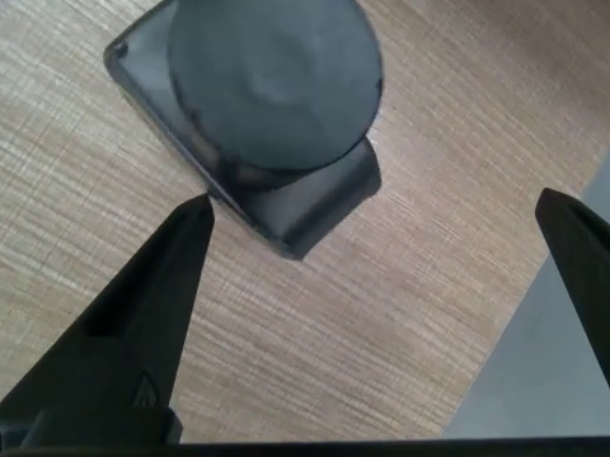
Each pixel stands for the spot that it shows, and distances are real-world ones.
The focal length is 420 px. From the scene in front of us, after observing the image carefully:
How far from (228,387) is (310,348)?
0.04m

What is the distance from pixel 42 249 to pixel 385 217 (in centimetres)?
15.0

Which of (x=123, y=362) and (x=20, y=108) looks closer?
(x=123, y=362)

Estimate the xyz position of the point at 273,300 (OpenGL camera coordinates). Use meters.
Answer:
(-0.014, -0.033, -0.197)

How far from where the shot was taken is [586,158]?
0.22 metres

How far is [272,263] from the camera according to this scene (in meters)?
0.20

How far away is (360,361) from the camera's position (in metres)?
0.21

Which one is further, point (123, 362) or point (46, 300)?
point (46, 300)

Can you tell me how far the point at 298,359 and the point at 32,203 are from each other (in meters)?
0.13

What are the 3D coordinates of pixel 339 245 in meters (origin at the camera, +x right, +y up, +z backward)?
(0.018, -0.008, -0.200)

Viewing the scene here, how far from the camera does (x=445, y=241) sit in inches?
8.19

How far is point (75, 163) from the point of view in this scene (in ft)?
0.59

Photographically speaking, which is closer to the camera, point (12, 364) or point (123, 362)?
point (123, 362)

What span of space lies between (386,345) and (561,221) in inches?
4.84

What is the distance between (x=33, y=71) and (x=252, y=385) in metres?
0.16

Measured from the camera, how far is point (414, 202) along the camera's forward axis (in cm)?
20.4

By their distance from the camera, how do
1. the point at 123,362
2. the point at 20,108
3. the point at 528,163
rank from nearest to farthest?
the point at 123,362 → the point at 20,108 → the point at 528,163

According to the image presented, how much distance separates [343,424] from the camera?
207mm

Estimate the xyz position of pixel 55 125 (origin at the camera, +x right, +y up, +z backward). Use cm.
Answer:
(-10.1, 4.3, -17.9)

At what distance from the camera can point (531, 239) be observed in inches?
8.45

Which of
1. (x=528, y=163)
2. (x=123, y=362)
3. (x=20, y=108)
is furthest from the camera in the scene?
(x=528, y=163)

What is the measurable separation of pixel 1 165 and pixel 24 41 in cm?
5.1

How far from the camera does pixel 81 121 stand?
0.593 ft
